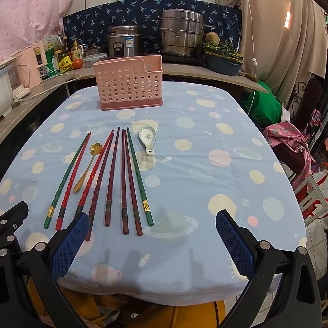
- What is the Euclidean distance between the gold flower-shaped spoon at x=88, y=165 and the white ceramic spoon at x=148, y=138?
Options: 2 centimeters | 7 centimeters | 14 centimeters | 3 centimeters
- 14 centimeters
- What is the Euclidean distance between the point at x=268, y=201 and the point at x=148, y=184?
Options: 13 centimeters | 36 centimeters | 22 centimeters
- 22 centimeters
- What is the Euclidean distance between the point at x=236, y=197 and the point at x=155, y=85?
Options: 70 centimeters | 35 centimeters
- 35 centimeters
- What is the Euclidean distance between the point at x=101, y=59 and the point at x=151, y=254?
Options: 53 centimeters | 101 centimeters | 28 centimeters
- 101 centimeters
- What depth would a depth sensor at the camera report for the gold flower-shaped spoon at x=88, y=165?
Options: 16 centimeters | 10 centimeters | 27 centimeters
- 27 centimeters
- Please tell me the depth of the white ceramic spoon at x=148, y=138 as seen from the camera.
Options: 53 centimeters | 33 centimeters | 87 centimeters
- 33 centimeters
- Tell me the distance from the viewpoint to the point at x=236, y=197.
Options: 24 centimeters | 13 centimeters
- 24 centimeters
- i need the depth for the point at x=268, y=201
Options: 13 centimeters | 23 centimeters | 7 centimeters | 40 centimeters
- 23 centimeters
